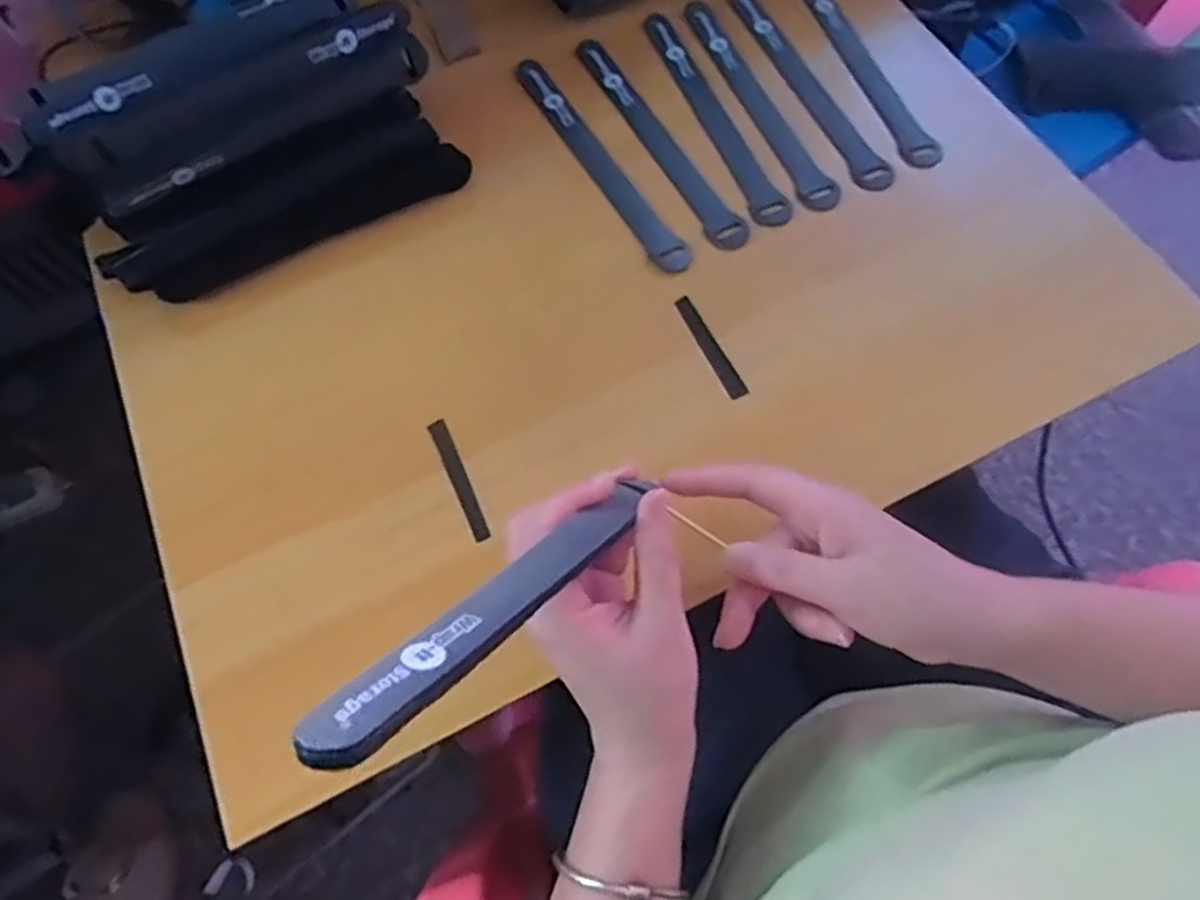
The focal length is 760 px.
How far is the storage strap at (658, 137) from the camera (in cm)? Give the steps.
Edges: (577, 46), (740, 247)
True size ≈ 17.1 cm
Size in pixels = √((740 − 577)² + (247 − 46)²) = 259 px
Distance from the camera = focal length × true size ÷ size in pixels = 760 × 17.1 ÷ 259 = 50.2 cm
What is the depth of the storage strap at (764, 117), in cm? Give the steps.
Edges: (686, 8), (830, 208)
True size ≈ 16.8 cm
Size in pixels = √((830 − 686)² + (208 − 8)²) = 246 px
Distance from the camera = focal length × true size ÷ size in pixels = 760 × 16.8 ÷ 246 = 51.9 cm
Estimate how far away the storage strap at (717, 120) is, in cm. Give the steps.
Edges: (645, 20), (780, 224)
True size ≈ 16.5 cm
Size in pixels = √((780 − 645)² + (224 − 20)²) = 245 px
Distance from the camera = focal length × true size ÷ size in pixels = 760 × 16.5 ÷ 245 = 51.2 cm
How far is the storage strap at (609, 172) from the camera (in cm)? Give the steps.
Edges: (517, 64), (685, 270)
True size ≈ 17.3 cm
Size in pixels = √((685 − 517)² + (270 − 64)²) = 266 px
Distance from the camera = focal length × true size ÷ size in pixels = 760 × 17.3 ÷ 266 = 49.4 cm
